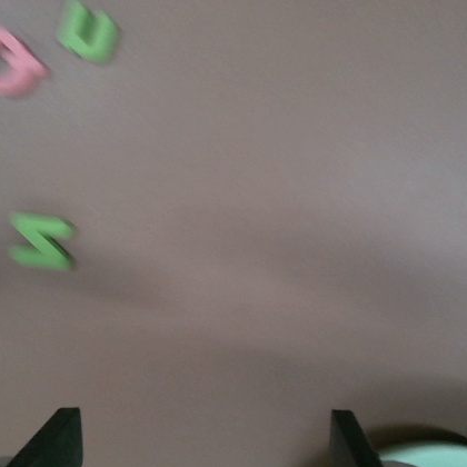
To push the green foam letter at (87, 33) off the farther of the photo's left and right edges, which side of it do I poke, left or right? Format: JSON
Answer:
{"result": "left"}
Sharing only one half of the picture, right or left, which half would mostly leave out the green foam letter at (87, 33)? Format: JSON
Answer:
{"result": "right"}
